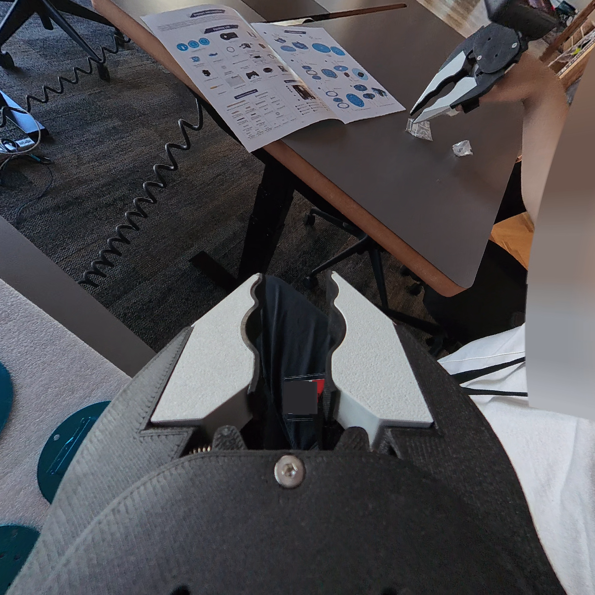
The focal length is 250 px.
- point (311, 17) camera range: 59.5 centimeters
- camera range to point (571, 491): 20.3 centimeters
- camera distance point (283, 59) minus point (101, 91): -85.0 centimeters
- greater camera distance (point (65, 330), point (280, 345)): Point (280, 345)
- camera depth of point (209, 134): 142.5 centimeters
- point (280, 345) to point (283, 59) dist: 52.3 centimeters
